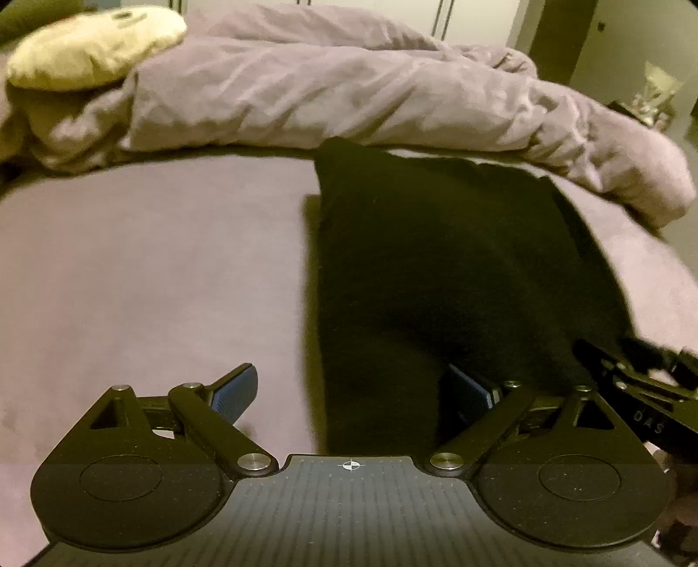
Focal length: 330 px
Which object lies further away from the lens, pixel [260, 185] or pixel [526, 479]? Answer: pixel [260, 185]
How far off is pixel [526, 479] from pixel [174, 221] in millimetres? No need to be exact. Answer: 333
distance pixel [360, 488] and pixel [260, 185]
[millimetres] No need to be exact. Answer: 342
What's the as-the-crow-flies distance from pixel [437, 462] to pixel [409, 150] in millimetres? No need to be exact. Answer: 446
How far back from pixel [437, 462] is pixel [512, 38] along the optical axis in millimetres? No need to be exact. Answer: 1316
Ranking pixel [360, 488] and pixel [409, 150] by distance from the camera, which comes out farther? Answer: pixel [409, 150]
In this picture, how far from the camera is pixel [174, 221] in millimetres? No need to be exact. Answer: 287
